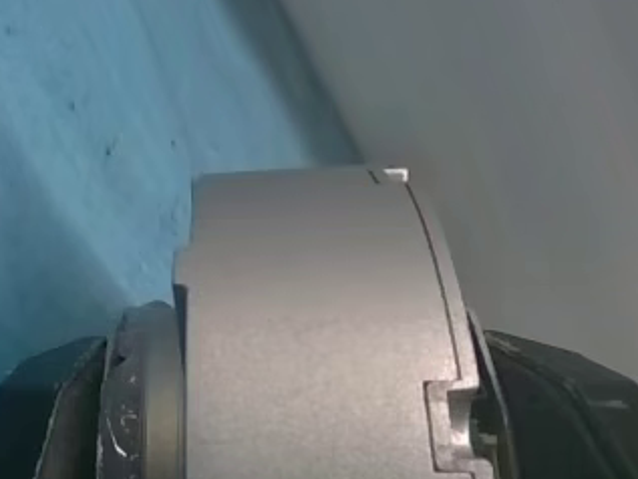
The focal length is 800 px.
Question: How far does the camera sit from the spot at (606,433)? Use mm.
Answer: 74

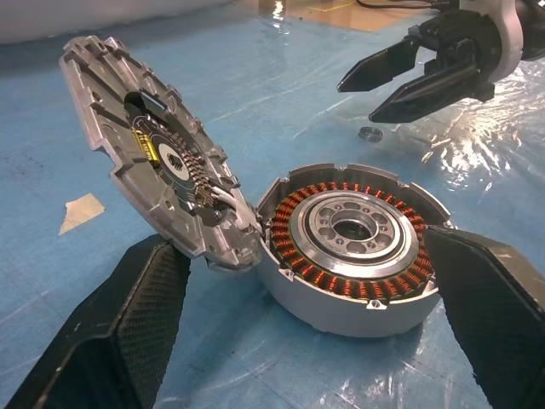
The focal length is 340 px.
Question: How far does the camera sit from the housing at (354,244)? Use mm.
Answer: 152

